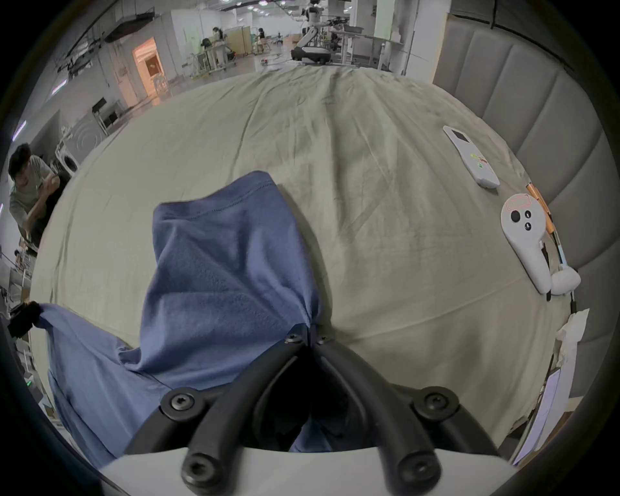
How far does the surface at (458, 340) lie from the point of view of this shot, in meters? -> 0.098 meters.
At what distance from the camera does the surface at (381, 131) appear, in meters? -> I'd say 0.200 meters.
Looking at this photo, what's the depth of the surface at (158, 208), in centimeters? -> That's 14.5 centimeters.
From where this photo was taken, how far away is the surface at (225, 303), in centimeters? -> Close to 11.5 centimeters.
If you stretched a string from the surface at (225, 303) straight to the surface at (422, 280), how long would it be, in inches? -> Somewhere around 5.6 inches.
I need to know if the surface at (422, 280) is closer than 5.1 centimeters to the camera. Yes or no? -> No.
